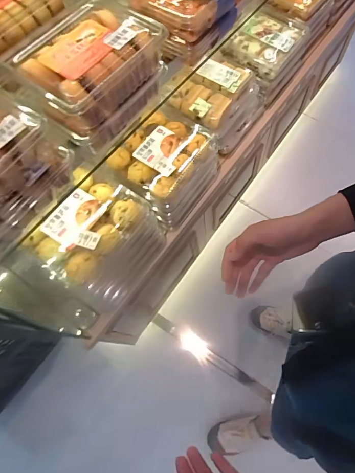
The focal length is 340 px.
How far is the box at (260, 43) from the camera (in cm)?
98.3
